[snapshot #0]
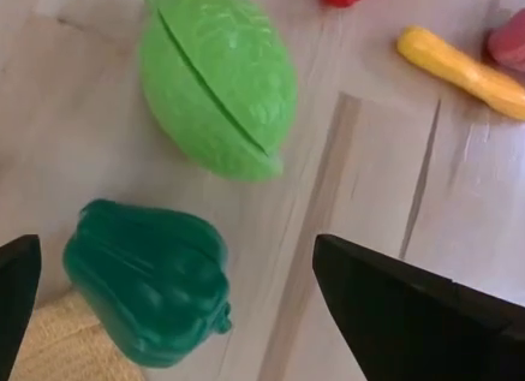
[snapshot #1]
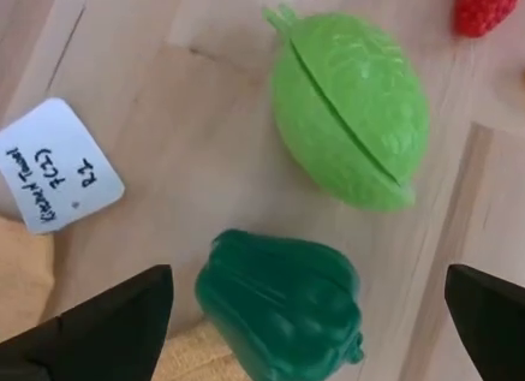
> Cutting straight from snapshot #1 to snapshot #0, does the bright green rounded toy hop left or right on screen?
left
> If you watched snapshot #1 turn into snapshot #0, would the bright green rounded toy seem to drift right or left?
left
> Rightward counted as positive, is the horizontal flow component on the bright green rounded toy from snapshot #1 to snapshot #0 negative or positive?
negative
